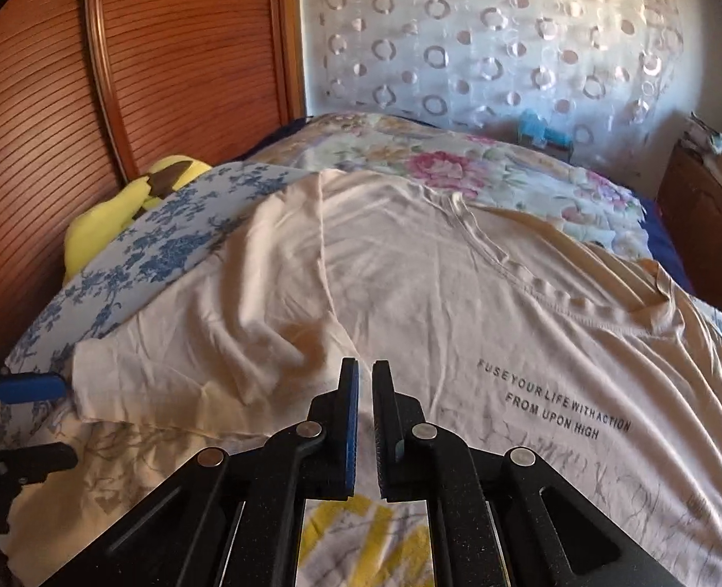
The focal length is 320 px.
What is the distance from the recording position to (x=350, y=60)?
5.287 ft

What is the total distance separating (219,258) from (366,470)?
0.172m

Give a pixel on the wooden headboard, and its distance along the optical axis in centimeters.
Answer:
[166,73], 56.5 centimeters

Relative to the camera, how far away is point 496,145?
103.6cm

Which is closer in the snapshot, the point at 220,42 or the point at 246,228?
the point at 246,228

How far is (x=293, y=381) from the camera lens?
0.149m

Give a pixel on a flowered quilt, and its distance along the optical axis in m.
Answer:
(475, 171), 0.915 m

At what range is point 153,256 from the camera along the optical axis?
0.235 m

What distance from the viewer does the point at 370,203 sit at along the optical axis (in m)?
0.261

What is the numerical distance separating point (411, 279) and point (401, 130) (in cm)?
112.3

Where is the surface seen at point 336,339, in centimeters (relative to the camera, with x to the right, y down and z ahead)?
(-1.3, 2.4, 16.7)

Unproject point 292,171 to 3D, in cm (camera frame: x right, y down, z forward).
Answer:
(-7.5, -13.2, 32.0)

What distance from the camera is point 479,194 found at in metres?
0.823

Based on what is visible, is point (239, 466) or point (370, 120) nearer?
point (239, 466)

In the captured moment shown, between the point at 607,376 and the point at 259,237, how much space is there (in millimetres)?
250

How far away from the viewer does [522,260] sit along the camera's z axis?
8.36 inches

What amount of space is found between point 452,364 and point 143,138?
866mm

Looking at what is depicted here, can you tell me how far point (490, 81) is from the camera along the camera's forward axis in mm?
1402

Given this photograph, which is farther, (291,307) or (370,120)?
(370,120)
